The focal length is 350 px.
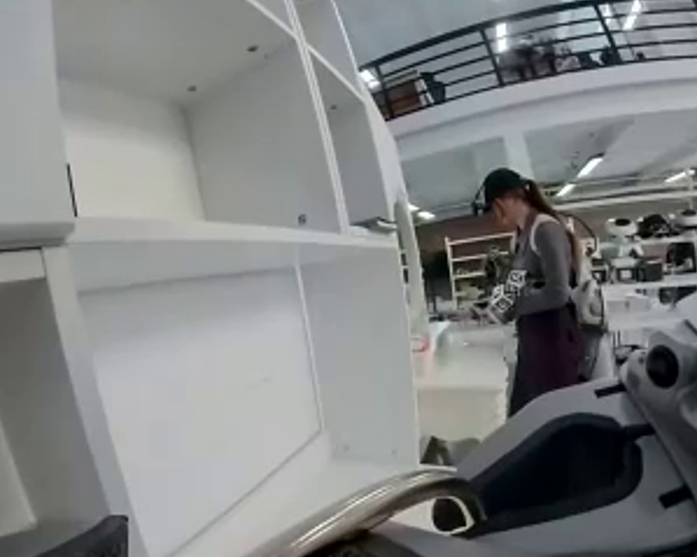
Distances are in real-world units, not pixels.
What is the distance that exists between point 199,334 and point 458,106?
446.5 centimetres

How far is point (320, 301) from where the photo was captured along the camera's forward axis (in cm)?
87.1

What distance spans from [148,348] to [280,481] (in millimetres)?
432

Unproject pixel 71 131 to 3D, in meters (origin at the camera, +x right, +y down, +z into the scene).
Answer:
(-0.351, -0.221, 0.371)

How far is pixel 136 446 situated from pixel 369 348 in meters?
0.568

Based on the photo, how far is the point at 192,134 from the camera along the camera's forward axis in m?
0.587

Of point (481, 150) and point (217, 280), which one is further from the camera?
point (481, 150)

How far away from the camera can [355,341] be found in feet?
2.781

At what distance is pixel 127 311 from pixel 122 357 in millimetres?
67

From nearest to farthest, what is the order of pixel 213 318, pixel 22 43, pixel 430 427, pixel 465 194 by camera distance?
1. pixel 22 43
2. pixel 213 318
3. pixel 430 427
4. pixel 465 194

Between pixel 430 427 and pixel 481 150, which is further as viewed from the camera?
pixel 481 150

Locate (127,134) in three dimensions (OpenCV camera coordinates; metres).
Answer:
(-0.319, -0.240, 0.462)

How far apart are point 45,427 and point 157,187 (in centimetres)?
43.8

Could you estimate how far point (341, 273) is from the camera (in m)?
0.848

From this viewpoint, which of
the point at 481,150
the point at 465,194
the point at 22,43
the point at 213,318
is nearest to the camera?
the point at 22,43

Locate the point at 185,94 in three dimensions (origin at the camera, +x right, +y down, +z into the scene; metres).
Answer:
(-0.258, -0.334, 0.549)

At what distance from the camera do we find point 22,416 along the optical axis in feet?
0.576

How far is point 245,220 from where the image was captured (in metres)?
0.564

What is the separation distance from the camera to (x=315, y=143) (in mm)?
516

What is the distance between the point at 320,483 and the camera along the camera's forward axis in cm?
74.0

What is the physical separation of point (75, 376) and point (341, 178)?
0.727 m

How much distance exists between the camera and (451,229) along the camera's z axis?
5769 millimetres

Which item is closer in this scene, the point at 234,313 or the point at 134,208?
the point at 134,208
